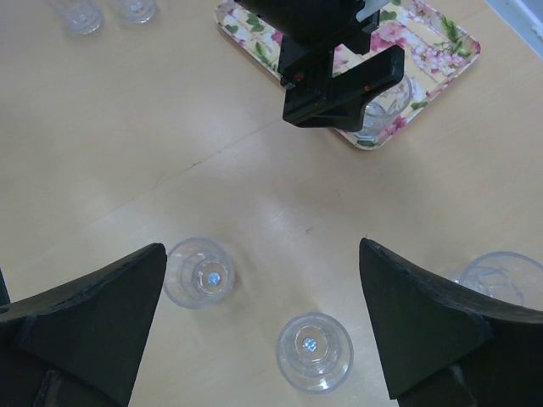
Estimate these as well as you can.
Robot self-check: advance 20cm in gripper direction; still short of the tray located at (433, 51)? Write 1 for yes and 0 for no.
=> 1
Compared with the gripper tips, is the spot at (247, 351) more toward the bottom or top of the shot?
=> bottom
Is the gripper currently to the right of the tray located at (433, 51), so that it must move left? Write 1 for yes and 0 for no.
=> 0
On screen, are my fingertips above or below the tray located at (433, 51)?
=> below
